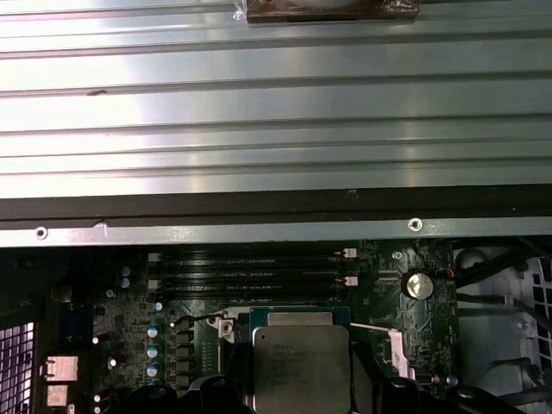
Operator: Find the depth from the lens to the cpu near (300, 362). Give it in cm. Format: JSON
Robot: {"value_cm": 14.8}
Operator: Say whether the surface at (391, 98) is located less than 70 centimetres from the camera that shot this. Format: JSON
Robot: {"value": true}
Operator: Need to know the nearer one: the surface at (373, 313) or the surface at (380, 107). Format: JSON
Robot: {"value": "surface at (373, 313)"}
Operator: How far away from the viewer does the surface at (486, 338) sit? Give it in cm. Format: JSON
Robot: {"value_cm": 27.1}
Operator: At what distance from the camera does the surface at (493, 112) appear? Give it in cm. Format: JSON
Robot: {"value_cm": 30.2}
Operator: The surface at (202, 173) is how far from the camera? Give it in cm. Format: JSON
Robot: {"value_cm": 30.8}
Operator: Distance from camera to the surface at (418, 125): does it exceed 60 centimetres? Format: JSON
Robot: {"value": false}
